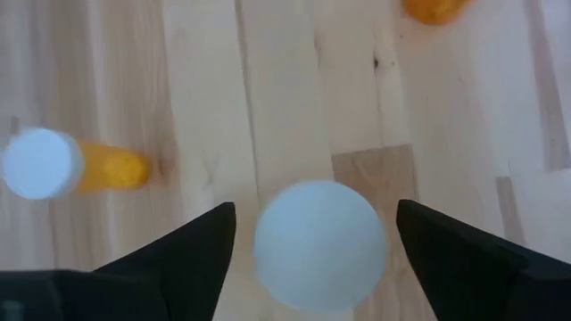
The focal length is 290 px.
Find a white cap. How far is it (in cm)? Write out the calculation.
Pixel: (42, 157)
Opposite edges: (43, 128), (43, 198)
Apparent span = 198 - 128 = 70 px
Actual span ≈ 2.6 cm
Depth = focal length × actual span / apparent span = 290 × 2.6 / 70 = 10.8 cm
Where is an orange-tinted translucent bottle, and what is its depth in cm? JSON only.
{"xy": [439, 16], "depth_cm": 16.5}
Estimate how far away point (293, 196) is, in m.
0.097
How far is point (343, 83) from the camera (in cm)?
16.6
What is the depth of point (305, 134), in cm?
16.4
